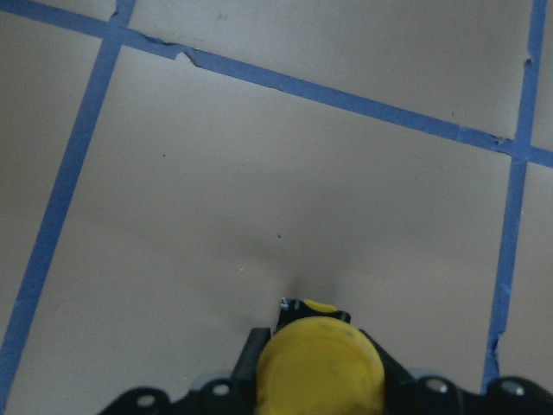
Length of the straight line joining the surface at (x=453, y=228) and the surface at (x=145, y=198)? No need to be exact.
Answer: 7 inches
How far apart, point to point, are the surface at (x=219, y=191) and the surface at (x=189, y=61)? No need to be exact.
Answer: 3 inches
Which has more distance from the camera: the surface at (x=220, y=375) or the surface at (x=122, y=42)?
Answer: the surface at (x=122, y=42)
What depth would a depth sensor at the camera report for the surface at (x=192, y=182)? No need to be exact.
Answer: 9 inches
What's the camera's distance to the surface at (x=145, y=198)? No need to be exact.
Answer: 8 inches
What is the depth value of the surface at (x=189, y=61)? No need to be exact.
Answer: 9 inches
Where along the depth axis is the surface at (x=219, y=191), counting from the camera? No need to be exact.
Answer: 9 inches
